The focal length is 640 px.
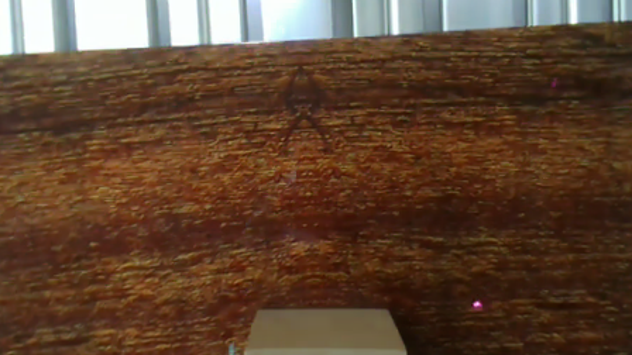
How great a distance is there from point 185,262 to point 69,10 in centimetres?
12.0

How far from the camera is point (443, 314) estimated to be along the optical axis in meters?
0.288

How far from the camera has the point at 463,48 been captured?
0.946 feet

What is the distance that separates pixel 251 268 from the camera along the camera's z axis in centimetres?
28.5

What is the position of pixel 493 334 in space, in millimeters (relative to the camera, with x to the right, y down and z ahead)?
(81, 72, 289)

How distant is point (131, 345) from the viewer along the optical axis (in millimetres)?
283

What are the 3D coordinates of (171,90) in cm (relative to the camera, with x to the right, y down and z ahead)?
(-6.3, -3.8, 28.3)

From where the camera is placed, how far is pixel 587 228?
29.1 centimetres

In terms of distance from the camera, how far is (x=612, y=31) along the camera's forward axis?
291 mm

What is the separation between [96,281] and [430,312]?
0.491 ft

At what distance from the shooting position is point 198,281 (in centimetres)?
28.4

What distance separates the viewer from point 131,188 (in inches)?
11.13

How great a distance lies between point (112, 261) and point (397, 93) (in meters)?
0.147

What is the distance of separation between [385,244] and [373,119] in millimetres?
57

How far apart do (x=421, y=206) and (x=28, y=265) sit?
174 millimetres

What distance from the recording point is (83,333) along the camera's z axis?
0.925ft

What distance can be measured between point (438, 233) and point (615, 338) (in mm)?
97

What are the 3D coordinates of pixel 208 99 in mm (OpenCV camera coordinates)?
(-48, -35, 284)
